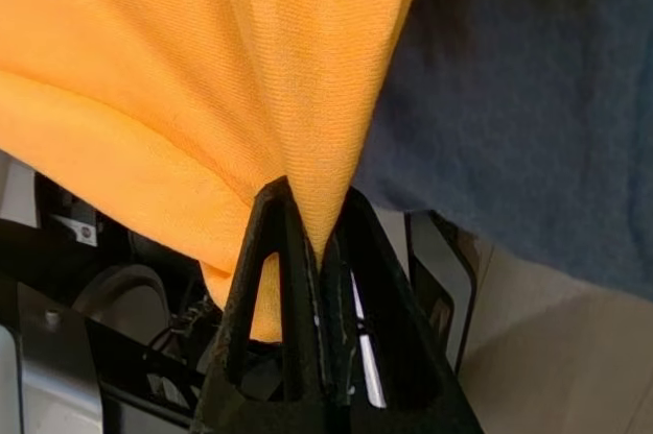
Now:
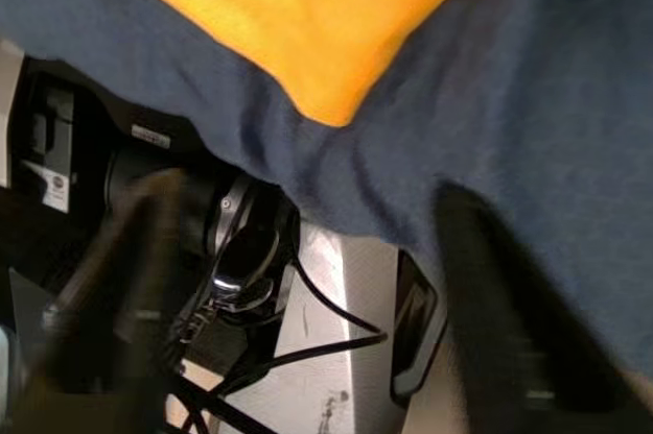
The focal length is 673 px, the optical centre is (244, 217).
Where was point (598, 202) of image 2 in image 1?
[447, 74]
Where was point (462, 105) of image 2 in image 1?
hidden
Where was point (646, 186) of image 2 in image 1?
[477, 46]
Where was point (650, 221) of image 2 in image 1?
[492, 81]
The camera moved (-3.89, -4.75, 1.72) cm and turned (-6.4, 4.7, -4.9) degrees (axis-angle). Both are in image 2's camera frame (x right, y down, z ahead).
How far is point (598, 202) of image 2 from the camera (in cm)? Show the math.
In image 1: (447, 74)
Lens distortion: small
Without the rotation = (447, 74) rotated by (6.4, -4.7, 4.9) degrees = (408, 13)
Disparity in x = 408 - 598 = -190 px
Pixels from centre = 408 - 244 = 164 px
Depth = (focal length * move right - pixels from centre * move ahead) / disparity = (673 * (-3.89) - 164 * 1.72) / (-190) = (-2617.97 - 282.08) / (-190) = -2900.05 / (-190) = 15.3 cm
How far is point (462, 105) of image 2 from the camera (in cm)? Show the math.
In image 1: hidden, so can't triangulate
Depth ~ 15.1 cm
